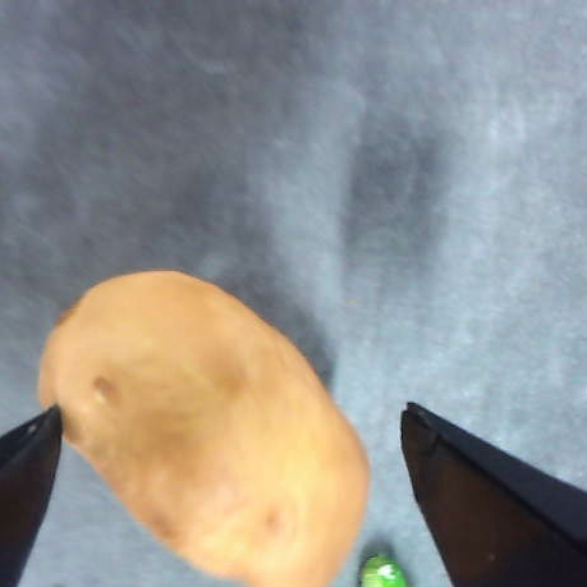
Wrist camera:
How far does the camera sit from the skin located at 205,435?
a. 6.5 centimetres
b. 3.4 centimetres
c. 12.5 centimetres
c
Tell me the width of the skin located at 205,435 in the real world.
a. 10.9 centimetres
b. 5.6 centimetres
b
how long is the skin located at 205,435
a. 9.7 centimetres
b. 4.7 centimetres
a
